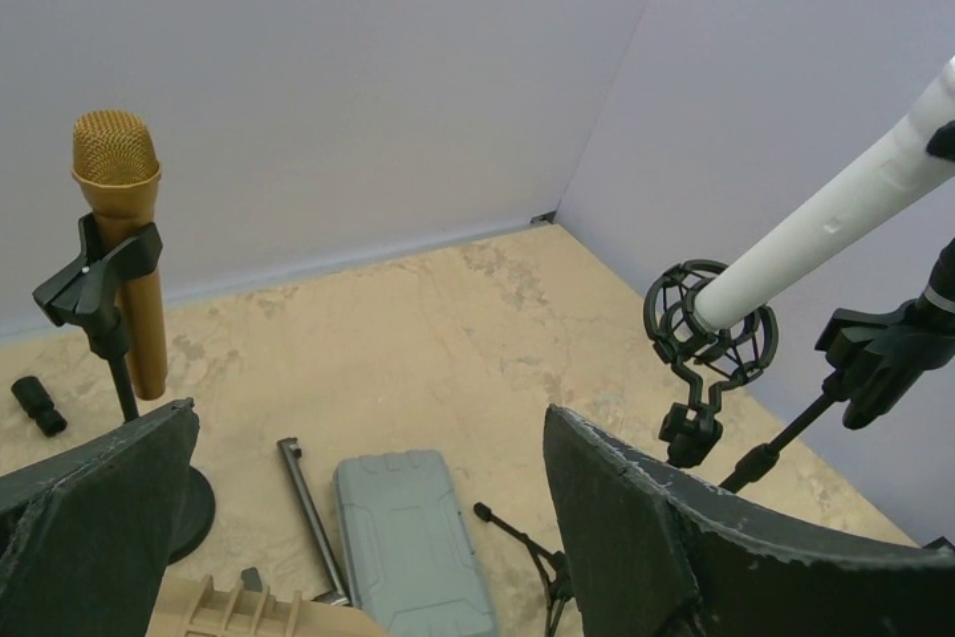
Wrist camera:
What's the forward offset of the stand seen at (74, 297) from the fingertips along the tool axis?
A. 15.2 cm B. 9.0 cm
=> A
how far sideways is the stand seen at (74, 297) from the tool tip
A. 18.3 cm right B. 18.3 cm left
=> B
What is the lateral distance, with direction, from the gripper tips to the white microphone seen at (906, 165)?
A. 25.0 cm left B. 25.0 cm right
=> B
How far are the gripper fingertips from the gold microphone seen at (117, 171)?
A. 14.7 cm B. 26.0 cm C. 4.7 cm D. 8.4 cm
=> B
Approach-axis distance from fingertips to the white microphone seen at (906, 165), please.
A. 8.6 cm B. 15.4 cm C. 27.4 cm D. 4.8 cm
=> B
